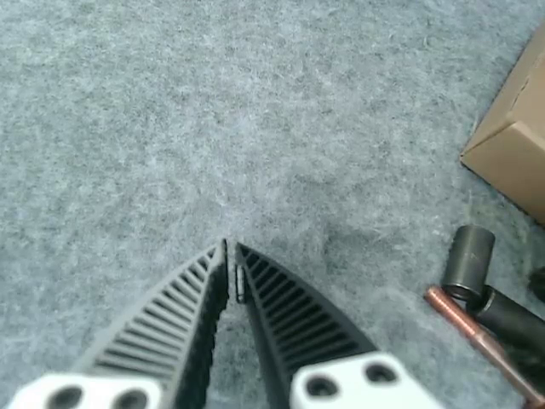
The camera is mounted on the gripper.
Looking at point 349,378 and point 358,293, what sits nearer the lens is point 349,378.
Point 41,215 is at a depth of 15 cm.
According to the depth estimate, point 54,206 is 15 cm from the camera.
